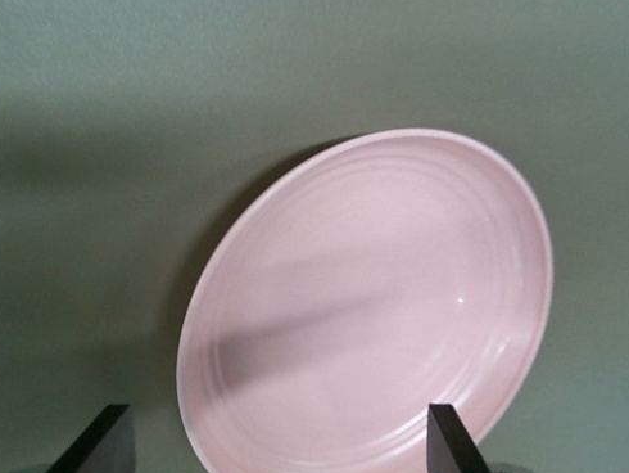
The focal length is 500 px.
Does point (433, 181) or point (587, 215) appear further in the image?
point (587, 215)

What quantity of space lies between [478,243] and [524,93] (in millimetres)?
81

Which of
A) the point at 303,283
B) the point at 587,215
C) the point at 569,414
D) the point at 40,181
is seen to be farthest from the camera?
the point at 569,414

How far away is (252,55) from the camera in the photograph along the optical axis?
192mm

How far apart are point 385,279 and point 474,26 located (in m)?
0.13

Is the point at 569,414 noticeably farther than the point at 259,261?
Yes

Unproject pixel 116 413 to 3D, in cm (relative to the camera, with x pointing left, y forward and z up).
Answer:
(5.7, 14.3, -5.1)

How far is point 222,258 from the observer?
18.7cm

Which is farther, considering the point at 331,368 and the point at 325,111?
the point at 331,368

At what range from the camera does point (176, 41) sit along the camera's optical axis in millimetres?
180

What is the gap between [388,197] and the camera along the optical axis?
232 mm

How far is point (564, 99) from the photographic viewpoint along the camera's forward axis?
26.5 centimetres

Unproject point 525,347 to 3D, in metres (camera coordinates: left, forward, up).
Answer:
(-0.117, 0.276, -0.062)

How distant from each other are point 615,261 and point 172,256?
0.924 ft

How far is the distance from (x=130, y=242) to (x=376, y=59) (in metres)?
0.13

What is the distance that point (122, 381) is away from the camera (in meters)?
0.21

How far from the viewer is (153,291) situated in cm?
20.5

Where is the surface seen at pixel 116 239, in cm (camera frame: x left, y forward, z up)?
(7.7, 19.2, -0.1)

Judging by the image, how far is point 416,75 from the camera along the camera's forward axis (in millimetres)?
225

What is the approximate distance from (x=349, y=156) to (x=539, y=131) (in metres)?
0.12

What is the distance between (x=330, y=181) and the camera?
0.707 ft

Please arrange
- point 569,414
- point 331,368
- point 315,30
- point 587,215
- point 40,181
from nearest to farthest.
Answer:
point 40,181, point 315,30, point 331,368, point 587,215, point 569,414

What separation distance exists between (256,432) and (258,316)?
0.06 m
